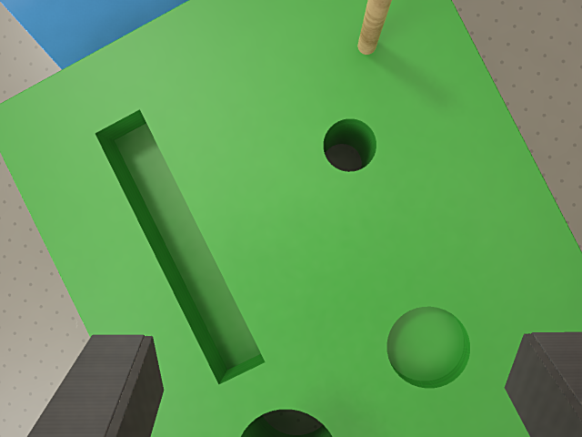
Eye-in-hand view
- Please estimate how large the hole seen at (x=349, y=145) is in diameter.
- 1.8 cm
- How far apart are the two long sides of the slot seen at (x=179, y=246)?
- 1.8 cm
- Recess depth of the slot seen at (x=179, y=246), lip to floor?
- 1.5 cm
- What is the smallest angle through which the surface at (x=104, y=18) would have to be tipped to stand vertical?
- 31 degrees
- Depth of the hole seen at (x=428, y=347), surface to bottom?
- 0.6 cm
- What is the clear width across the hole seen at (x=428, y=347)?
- 2.8 cm
